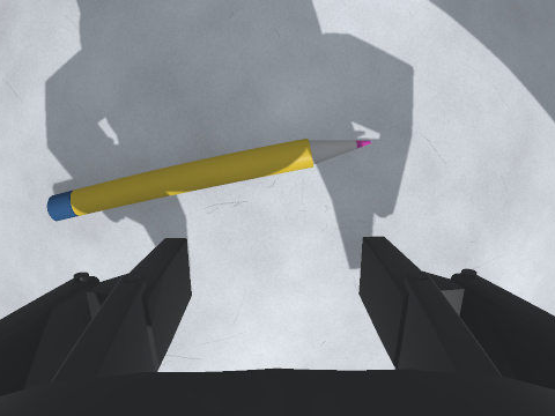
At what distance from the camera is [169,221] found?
0.469 ft

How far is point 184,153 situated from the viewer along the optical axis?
137mm

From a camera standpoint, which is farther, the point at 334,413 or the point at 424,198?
the point at 424,198

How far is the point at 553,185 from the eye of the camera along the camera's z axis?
14.3cm

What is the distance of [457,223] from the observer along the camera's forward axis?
146 mm

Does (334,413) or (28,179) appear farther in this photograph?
(28,179)

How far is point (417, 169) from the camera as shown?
14.0 cm

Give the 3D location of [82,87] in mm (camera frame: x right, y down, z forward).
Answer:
(-77, -47, 129)

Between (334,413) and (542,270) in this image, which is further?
(542,270)

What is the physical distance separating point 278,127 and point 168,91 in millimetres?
43

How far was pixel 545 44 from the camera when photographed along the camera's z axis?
0.417 feet

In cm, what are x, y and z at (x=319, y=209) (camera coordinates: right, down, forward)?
(1.6, 0.1, 14.3)

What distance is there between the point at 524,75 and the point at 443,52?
0.137 feet

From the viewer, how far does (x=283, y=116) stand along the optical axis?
5.29 inches

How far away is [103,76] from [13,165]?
0.058 metres

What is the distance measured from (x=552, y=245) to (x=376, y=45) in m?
0.130

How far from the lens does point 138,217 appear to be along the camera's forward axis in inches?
5.61
